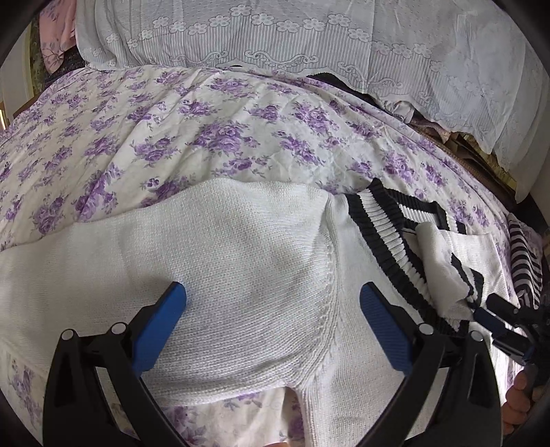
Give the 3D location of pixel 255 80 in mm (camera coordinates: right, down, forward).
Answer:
(-30, -267, 322)

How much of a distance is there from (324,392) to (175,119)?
12.24 inches

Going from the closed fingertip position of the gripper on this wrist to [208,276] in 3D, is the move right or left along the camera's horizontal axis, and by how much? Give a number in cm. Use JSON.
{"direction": "left", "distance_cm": 3.8}

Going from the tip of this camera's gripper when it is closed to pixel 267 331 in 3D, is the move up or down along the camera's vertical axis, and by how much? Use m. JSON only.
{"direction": "down", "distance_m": 0.026}

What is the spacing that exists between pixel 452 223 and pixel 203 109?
399 mm

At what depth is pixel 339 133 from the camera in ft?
0.96

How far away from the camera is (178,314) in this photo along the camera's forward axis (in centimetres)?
9.3

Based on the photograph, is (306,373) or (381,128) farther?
(381,128)

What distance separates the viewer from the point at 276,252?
141mm

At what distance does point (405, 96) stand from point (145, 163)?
57.6 cm

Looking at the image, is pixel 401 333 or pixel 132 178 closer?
pixel 401 333

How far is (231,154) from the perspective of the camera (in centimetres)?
19.7

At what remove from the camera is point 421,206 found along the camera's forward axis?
241 mm

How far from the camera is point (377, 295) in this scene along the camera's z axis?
89mm

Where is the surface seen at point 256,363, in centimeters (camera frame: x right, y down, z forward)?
(-0.8, 7.5, 9.8)

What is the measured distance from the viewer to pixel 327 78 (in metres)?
0.42

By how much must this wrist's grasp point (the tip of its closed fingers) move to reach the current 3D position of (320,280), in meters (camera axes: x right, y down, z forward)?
(0.033, 0.002, 0.007)

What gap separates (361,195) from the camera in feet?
0.72

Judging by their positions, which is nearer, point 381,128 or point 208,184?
point 208,184

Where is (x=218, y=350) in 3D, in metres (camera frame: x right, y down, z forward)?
(-0.029, 0.067, 0.096)

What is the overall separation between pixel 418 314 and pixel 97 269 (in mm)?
248

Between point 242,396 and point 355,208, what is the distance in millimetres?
189

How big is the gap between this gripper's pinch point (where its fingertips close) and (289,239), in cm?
3.4

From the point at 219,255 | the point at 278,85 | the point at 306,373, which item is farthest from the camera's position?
the point at 278,85

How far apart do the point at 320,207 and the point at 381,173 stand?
0.517 feet

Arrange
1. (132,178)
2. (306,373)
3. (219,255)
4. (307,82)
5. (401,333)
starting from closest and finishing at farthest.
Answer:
(401,333) < (306,373) < (219,255) < (132,178) < (307,82)

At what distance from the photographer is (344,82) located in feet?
1.38
